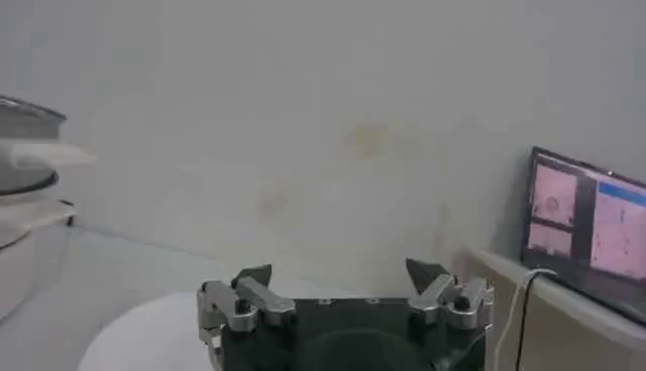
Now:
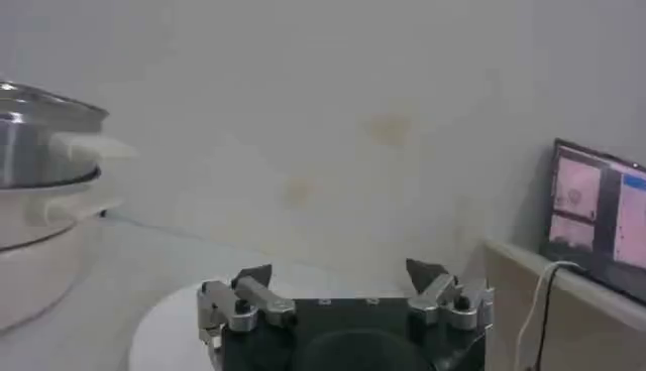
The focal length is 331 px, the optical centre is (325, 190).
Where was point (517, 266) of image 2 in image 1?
[496, 275]
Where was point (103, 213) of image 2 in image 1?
[70, 221]
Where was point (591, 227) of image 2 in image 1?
[569, 234]
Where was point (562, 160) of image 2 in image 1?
[540, 168]
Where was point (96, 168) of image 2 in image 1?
[53, 175]
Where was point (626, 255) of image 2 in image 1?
[602, 262]
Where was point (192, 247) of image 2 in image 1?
[163, 258]
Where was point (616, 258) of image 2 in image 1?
[593, 266]
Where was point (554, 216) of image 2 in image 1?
[532, 224]
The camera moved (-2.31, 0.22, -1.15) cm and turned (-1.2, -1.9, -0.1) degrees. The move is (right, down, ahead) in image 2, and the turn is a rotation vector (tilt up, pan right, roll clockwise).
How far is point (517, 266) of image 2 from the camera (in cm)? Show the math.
Match in image 1: (496, 275)
Lens distortion: small
Without the rotation = (496, 275) rotated by (1.2, 1.9, 0.1) degrees = (509, 269)
Shift in x = 509 − 517 = -8 px, too small to triangulate
Estimated depth ≈ 62.9 cm
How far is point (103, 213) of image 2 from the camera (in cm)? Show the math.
Match in image 1: (70, 221)
Lens distortion: small
Without the rotation = (70, 221) rotated by (1.2, 1.9, 0.1) degrees = (87, 213)
Shift in x = 87 − 103 = -16 px
Pixels from centre = 87 − 325 = -238 px
Depth = (focal length × move right − pixels from centre × move ahead) ÷ shift = (331 × (-2.31) − (-238) × (-1.15)) ÷ (-16) = (-764.61 − 273.7) ÷ (-16) = -1038.31 ÷ (-16) = 64.9 cm
